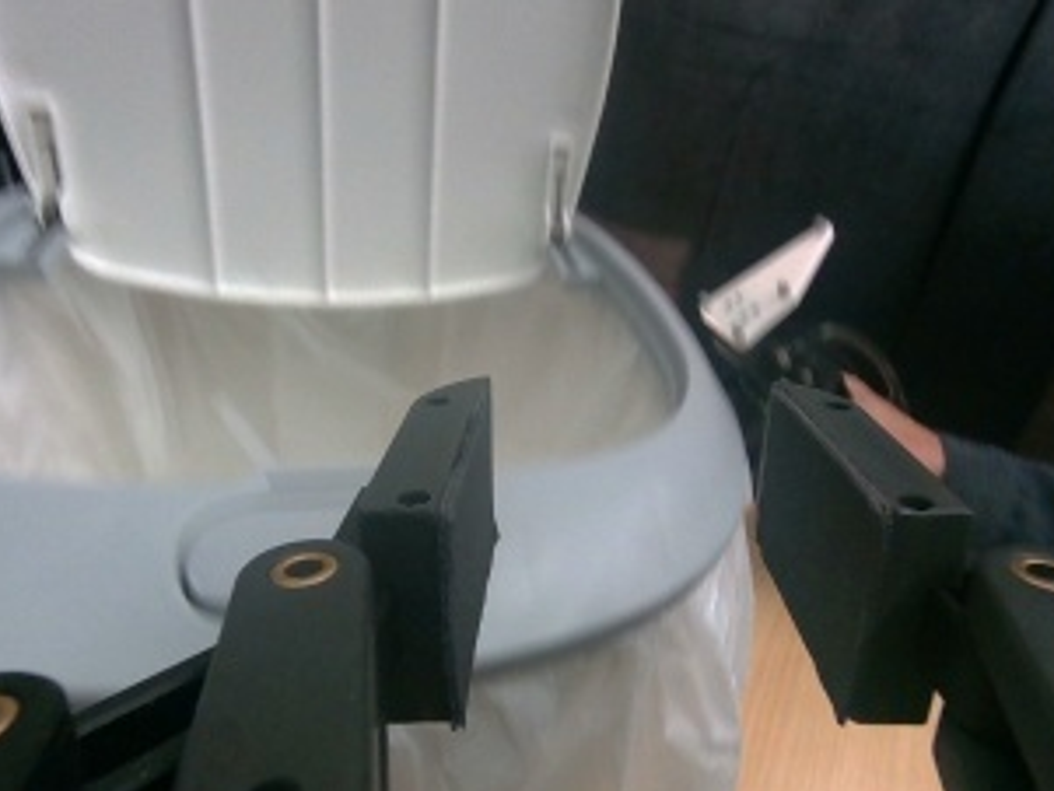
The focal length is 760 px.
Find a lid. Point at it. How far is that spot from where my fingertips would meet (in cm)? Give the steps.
Where the fingertips would meet: at (625, 471), depth ≈ 11.4 cm
Lid: at (285, 148), depth ≈ 22.2 cm
Forward = object depth − fingertip depth = 22.2 − 11.4 = 10.8 cm
Right of the fingertips ≈ -9.0 cm
Down from the fingertips ≈ -8.7 cm
Straight-line distance = √(forward² + right² + down²) = √(10.8² + (-9.0)² + (-8.7)²) = 16.5 cm
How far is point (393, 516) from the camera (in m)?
0.074
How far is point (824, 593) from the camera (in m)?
0.087
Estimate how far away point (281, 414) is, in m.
0.294
